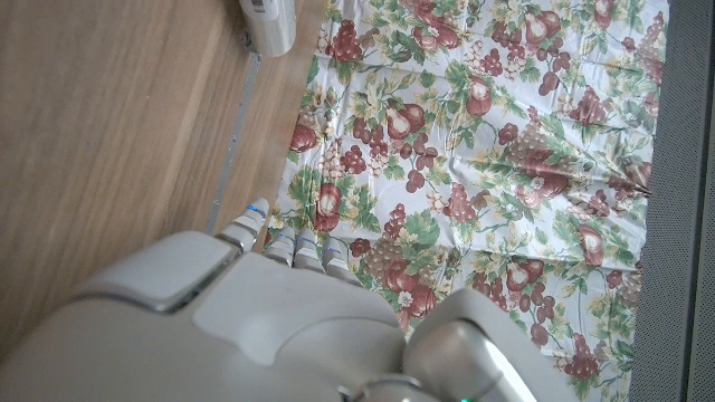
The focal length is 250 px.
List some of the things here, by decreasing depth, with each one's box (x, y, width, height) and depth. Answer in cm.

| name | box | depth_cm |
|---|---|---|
| floral fruit print tablecloth | [268, 0, 400, 401] | 57.2 |
| white cylindrical bottle | [240, 0, 56, 57] | 19.4 |

